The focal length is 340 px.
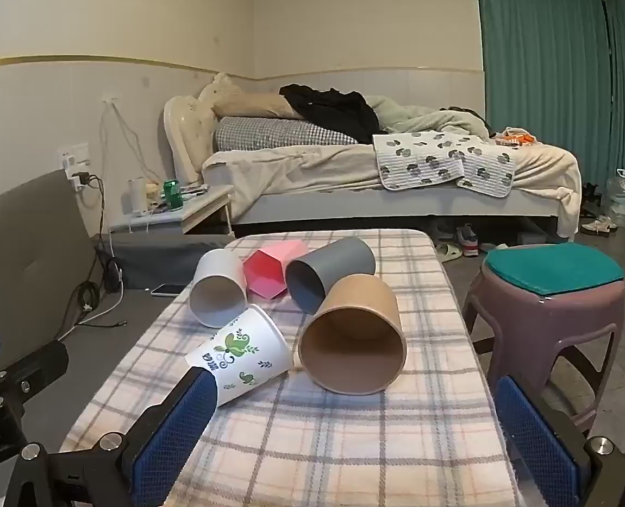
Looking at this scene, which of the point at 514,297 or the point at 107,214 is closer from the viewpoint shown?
the point at 514,297

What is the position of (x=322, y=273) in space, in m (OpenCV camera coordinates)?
(0.011, 0.022, 0.370)

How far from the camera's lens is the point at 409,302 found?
399 millimetres

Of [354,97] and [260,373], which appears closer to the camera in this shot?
[260,373]

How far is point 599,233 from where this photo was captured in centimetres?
176.3

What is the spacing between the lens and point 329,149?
156.8 centimetres

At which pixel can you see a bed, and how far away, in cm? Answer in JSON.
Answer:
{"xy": [385, 171], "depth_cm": 148.5}

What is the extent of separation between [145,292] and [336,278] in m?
0.806

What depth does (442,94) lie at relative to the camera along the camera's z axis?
2584 millimetres

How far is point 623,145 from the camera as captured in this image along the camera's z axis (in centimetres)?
216.7

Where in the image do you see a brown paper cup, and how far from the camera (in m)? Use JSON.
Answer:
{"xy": [352, 339], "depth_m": 0.331}

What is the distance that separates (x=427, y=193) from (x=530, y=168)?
54.2cm

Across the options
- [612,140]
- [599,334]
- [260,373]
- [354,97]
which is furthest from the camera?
[612,140]

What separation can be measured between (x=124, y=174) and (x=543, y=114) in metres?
3.372

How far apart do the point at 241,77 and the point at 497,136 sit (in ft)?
6.693

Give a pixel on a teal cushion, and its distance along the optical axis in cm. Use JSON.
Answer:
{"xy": [548, 290], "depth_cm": 44.9}

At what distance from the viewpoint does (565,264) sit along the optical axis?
0.516 meters

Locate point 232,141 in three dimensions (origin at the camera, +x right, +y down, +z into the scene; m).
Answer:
(-0.451, -0.617, 1.758)

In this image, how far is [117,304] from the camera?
2.949ft

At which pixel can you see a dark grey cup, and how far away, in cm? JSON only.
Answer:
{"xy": [328, 271], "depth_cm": 37.6}

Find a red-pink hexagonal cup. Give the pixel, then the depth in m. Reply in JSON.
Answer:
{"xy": [271, 271], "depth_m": 0.433}

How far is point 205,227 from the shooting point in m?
1.461

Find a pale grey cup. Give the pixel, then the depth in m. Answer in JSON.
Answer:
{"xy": [219, 287], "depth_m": 0.392}
